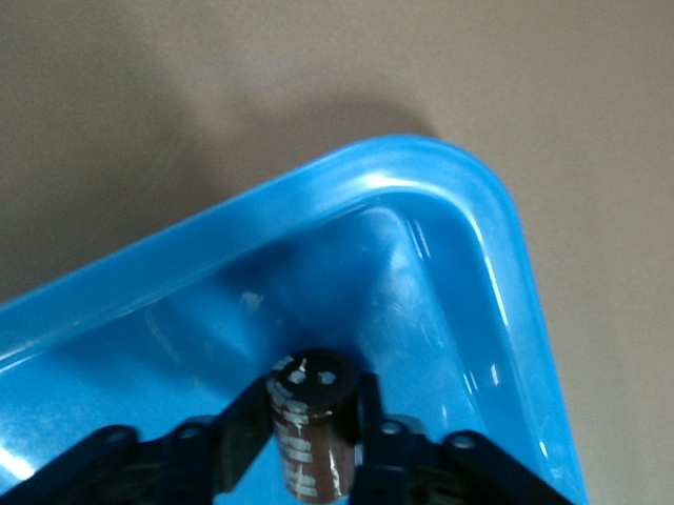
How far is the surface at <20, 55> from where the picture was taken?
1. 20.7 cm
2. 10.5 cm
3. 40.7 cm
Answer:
2. 10.5 cm
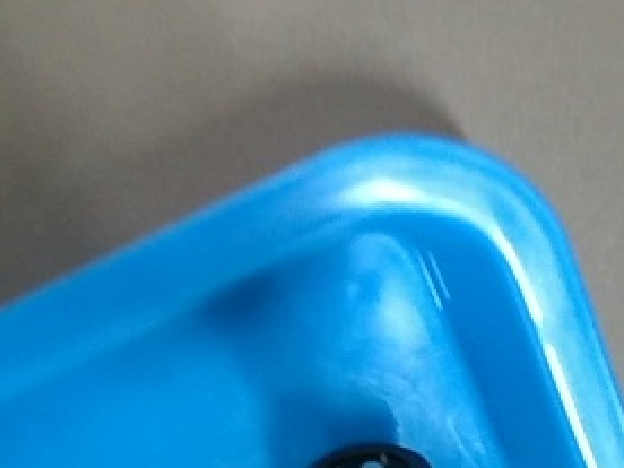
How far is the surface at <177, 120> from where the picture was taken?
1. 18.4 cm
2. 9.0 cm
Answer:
1. 18.4 cm
